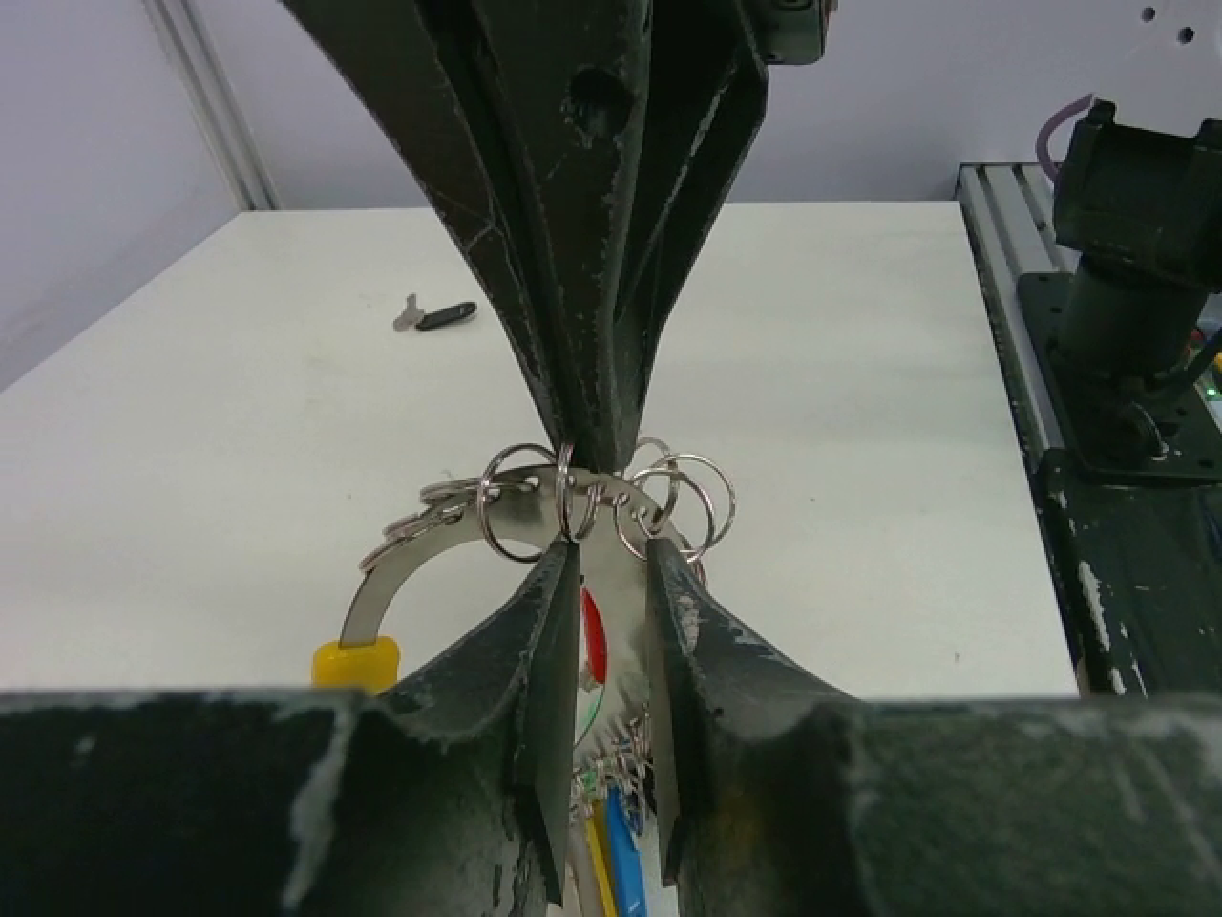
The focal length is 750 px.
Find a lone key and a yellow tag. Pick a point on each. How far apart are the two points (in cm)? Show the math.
Lone key: at (443, 316), depth ≈ 55.0 cm
Yellow tag: at (356, 663), depth ≈ 14.7 cm
Offset across the image ≈ 16.5 cm
Depth offset = 55.0 − 14.7 = 40.3 cm
Distance = √(offset across the image² + depth offset²) = √(16.5² + 40.3²) = 43.5 cm
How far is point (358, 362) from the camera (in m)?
0.527
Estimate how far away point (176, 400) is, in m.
0.515
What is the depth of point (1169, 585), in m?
0.318
